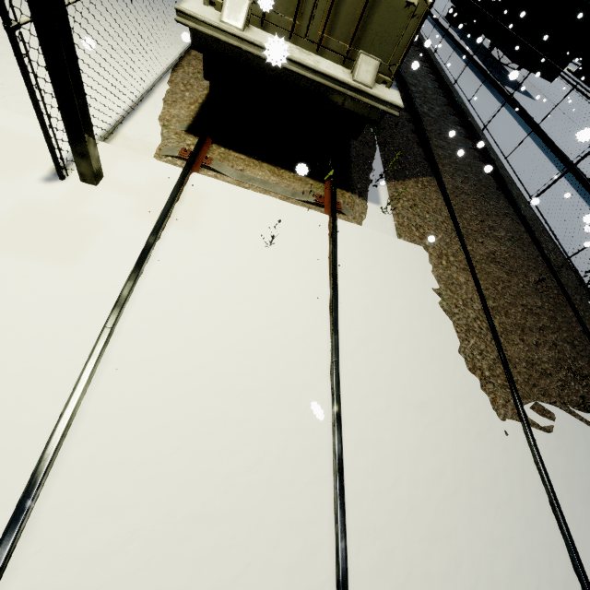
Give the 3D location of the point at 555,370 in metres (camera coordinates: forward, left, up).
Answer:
(4.12, -3.64, -1.05)

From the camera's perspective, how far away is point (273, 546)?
2100 mm

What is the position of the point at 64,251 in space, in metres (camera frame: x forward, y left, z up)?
(2.81, 2.20, 0.42)

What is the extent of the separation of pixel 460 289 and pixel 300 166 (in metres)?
3.34

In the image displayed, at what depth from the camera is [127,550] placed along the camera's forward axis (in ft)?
6.10

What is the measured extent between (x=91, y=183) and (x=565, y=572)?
20.0 ft

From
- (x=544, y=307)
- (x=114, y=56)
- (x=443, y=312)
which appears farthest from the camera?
(x=114, y=56)

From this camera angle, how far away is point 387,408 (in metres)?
2.99

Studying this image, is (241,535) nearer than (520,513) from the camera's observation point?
Yes

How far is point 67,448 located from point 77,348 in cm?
75

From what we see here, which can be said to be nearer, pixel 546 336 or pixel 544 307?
pixel 546 336

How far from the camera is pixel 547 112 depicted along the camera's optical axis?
605 inches

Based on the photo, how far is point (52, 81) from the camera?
2533 millimetres

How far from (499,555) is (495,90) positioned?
857 inches

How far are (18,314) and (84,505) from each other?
1567 mm

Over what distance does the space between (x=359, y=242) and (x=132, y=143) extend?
351cm

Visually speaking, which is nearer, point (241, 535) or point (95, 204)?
point (241, 535)

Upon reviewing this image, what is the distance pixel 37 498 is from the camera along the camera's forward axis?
181cm

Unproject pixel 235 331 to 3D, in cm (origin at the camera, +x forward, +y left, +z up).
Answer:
(292, 59, -36)

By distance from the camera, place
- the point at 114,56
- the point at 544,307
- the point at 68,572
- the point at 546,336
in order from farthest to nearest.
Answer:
1. the point at 114,56
2. the point at 544,307
3. the point at 546,336
4. the point at 68,572

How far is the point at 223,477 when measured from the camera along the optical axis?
223cm

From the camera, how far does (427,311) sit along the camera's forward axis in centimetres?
400

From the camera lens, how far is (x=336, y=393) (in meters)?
2.80
